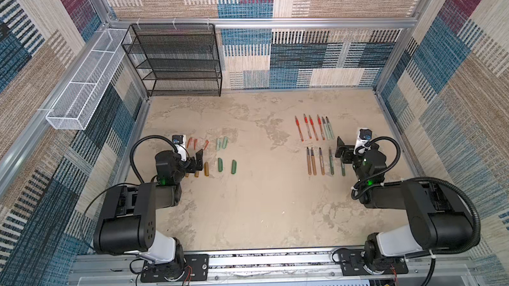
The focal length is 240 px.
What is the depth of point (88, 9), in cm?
85.8
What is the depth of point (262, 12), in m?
0.950
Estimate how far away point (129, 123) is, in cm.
112.1
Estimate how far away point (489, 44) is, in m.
0.673
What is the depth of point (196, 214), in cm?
85.6
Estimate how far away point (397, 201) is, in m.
0.578
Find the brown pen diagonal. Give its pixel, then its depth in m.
(308, 155), 0.990 m
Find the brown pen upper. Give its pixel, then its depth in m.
(322, 163), 0.961 m
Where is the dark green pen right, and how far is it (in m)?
(331, 158), 0.976 m
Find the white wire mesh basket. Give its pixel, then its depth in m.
(74, 107), 0.720 m
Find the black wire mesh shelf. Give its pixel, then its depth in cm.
(171, 59), 111.1 cm
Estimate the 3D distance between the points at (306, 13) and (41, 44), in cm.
86.1
